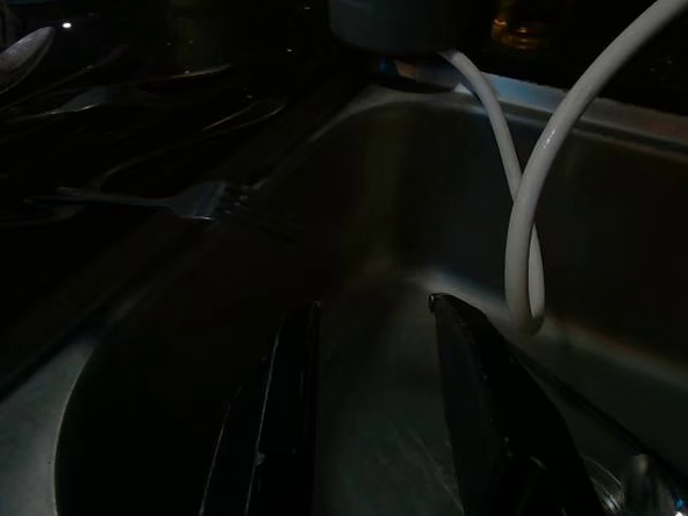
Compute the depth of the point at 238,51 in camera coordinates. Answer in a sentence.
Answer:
The camera is 33 centimeters from the point at 238,51.
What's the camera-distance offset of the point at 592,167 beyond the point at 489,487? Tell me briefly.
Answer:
26 centimeters, approximately.
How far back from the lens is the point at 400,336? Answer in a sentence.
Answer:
It's 43 centimeters away.
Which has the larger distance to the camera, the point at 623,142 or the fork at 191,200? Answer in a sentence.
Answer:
That's the point at 623,142.
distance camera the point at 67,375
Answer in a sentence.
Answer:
It's roughly 18 centimeters from the lens.
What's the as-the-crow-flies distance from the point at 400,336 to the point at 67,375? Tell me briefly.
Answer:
Roughly 30 centimeters in a straight line.
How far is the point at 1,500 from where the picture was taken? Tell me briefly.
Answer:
15 centimeters, roughly.
